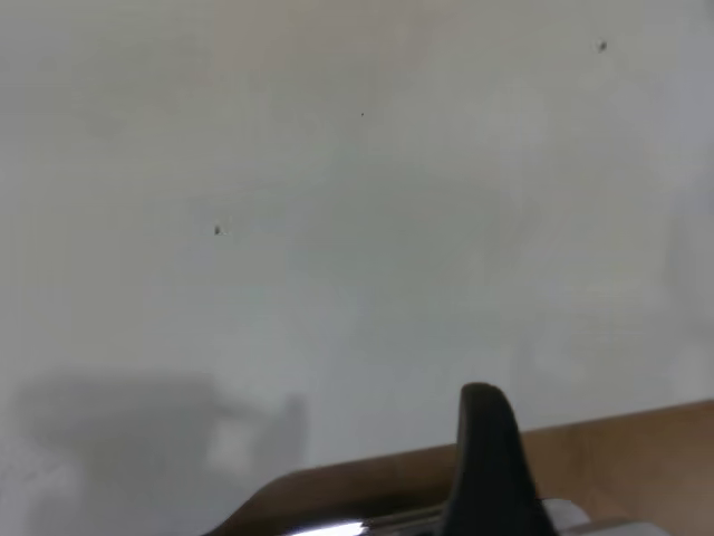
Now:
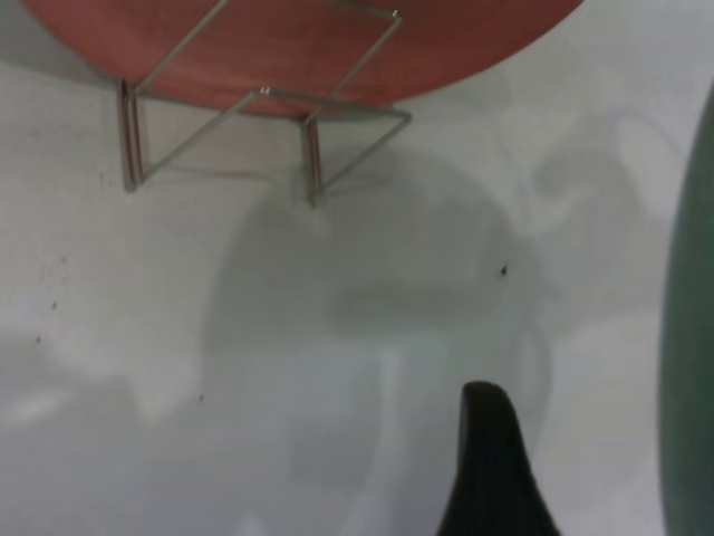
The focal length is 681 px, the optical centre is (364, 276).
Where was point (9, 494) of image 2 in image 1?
[238, 168]
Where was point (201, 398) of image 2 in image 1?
[355, 124]
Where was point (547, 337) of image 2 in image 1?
[641, 106]
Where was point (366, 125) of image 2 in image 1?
out of view
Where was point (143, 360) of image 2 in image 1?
[315, 95]
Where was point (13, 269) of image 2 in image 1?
[231, 30]
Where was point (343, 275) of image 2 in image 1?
[458, 46]
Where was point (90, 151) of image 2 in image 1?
out of view
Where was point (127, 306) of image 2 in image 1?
[303, 58]
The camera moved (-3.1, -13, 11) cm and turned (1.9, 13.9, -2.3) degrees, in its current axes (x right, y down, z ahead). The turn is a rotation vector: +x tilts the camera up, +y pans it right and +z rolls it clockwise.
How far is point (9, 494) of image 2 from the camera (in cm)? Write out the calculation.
Match in image 1: (238, 168)
Lens distortion: small
With the camera's turn undone = (238, 168) rotated by (-1.9, -13.9, 2.3) degrees = (61, 175)
Disparity in y = 175 - 494 = -319 px
Pixels from centre = 175 - 276 = -101 px
Depth = (focal length * move down - pixels from centre * move ahead) / disparity = (681 * (-13) - (-101) * 11) / (-319) = (-8853 - (-1111)) / (-319) = -7742 / (-319) = 24.3 cm
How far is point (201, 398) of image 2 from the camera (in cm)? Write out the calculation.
Match in image 1: (355, 124)
Lens distortion: small
With the camera's turn undone = (355, 124) rotated by (-1.9, -13.9, 2.3) degrees = (193, 140)
Disparity in y = 140 - 398 = -258 px
Pixels from centre = 140 - 276 = -136 px
Depth = (focal length * move down - pixels from centre * move ahead) / disparity = (681 * (-13) - (-136) * 11) / (-258) = (-8853 - (-1496)) / (-258) = -7357 / (-258) = 28.5 cm
